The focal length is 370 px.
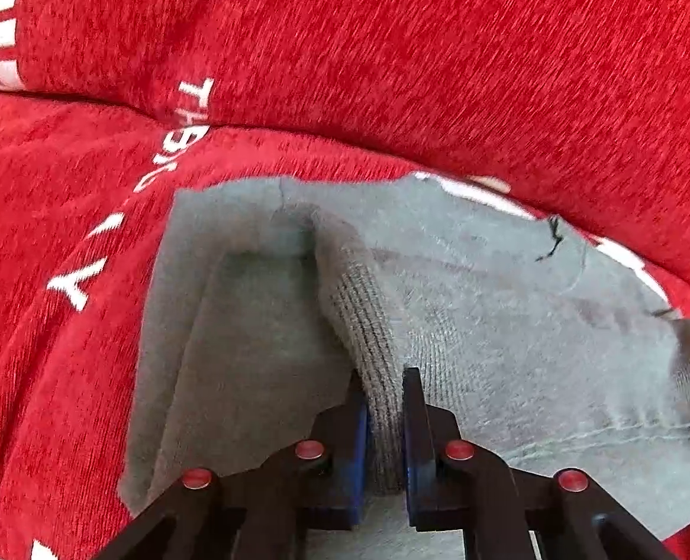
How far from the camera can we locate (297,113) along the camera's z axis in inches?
9.56

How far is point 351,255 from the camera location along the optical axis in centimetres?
13.7

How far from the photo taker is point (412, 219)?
225 millimetres

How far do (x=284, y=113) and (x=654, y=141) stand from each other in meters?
0.288

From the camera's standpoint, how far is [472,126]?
0.740 feet

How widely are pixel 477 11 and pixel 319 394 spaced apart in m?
0.219

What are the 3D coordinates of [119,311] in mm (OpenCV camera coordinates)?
(-118, 16, 163)

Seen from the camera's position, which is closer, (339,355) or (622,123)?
(339,355)

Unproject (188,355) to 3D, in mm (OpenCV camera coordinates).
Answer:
(-65, 30, 139)

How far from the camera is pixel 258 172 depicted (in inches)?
8.90

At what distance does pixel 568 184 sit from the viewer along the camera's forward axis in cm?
25.1

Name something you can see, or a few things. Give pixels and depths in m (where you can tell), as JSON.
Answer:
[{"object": "grey garment", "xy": [502, 343], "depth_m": 0.167}, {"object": "short dark thread", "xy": [553, 240]}, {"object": "red sofa cover", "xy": [27, 324]}]

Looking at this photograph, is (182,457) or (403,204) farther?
(403,204)

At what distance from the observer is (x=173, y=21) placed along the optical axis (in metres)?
0.181

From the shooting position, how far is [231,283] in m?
0.165

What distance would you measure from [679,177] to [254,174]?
13.70 inches

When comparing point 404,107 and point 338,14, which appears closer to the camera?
point 338,14

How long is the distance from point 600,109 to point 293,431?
0.269m
